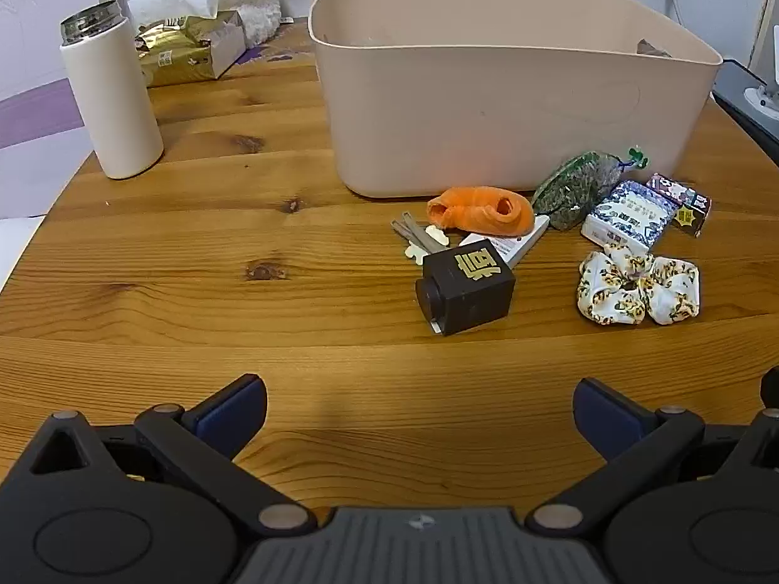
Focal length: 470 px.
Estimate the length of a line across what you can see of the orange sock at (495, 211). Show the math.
True size ≈ 6.7 cm
Edges: (429, 201), (534, 218)
Apparent size = √((534 − 429)² + (218 − 201)²) = 106 px
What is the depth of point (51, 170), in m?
0.654
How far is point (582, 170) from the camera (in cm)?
28.7
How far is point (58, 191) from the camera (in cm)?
68.1
